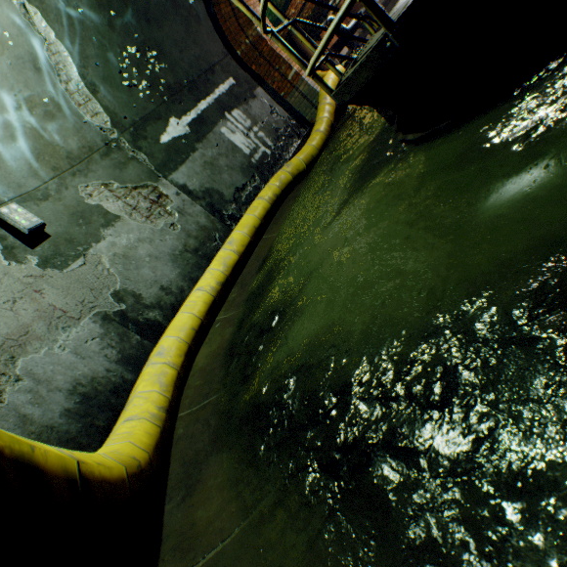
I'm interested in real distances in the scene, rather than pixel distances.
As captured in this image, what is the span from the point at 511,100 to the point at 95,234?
15.2ft

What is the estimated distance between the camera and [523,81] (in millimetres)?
1765

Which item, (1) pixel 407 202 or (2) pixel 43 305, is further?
(2) pixel 43 305

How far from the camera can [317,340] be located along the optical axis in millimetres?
2453

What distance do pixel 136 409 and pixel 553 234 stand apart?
2.94m

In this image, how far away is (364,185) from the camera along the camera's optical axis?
153 inches

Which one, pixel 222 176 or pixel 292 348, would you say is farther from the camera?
pixel 222 176

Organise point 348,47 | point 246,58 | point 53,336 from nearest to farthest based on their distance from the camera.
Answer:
point 53,336
point 246,58
point 348,47

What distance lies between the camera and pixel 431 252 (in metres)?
1.94

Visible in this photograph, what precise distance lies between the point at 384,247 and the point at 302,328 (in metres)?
0.99

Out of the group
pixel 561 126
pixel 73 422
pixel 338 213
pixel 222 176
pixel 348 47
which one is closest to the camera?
pixel 561 126

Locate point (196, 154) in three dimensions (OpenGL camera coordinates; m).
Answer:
(-1.66, 2.46, -6.00)

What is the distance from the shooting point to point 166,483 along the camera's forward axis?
2.11 meters

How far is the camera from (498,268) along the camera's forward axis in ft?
4.77

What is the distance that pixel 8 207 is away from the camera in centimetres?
351

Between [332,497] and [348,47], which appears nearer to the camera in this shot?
[332,497]

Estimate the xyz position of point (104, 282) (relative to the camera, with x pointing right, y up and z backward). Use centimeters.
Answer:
(-230, 2, -398)

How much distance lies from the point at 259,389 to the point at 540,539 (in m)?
1.89

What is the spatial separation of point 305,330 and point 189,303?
2070mm

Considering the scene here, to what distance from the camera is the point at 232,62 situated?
7.50m

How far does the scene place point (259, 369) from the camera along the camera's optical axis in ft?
8.79

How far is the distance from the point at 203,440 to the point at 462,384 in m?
1.92

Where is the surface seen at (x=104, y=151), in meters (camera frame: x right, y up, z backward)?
(-2.82, 2.08, -4.89)
